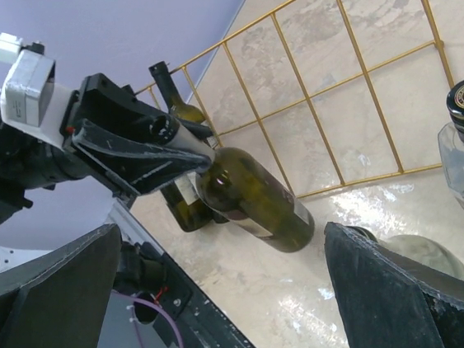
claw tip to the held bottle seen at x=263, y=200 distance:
26 centimetres.
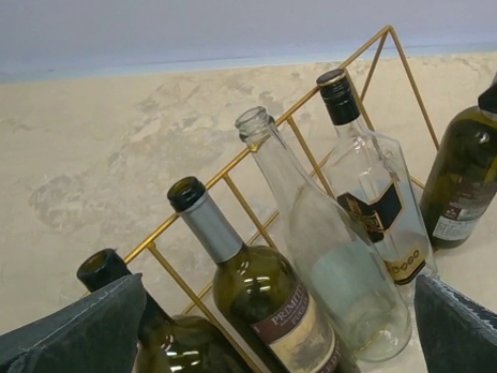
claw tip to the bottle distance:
36 centimetres.
